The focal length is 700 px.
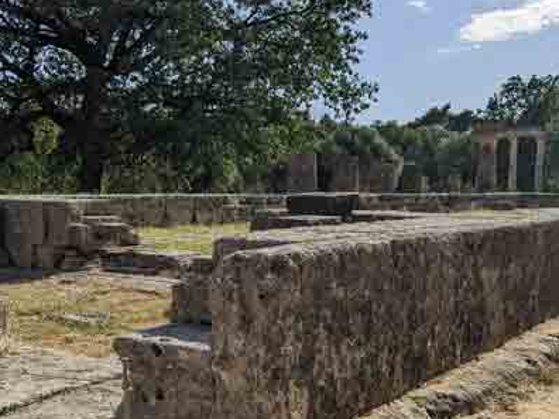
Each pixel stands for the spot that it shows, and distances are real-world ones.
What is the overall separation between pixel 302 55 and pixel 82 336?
45.1 ft

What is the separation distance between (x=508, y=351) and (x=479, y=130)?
3481cm

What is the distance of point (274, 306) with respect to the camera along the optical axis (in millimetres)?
2673

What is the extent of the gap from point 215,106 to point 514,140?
79.1 feet

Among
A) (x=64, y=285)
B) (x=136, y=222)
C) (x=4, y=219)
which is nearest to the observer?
(x=64, y=285)

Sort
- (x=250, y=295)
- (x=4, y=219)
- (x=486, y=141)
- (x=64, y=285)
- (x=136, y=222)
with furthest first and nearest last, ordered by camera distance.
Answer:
(x=486, y=141) > (x=136, y=222) > (x=4, y=219) > (x=64, y=285) > (x=250, y=295)

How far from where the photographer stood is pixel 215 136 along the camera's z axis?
56.8 ft

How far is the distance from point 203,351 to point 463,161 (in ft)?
164

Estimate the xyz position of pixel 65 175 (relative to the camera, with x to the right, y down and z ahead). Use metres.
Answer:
(-6.58, -1.02, 22.23)

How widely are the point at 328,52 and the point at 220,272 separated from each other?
16537mm

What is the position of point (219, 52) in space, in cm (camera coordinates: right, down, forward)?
(-145, -384, 1758)

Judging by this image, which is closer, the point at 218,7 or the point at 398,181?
the point at 218,7

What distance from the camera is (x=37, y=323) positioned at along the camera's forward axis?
5.88m

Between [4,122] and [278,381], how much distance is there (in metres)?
17.3

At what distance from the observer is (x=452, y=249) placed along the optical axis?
152 inches

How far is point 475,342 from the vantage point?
415cm

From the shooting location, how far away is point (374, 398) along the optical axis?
3.21m

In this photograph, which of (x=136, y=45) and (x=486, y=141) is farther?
(x=486, y=141)

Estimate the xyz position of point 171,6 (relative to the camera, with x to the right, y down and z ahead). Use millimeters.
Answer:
(-2354, -4464, 15903)

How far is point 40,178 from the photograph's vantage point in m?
21.9

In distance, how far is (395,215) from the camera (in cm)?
780

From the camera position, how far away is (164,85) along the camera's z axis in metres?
17.8

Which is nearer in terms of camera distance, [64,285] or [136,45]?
[64,285]
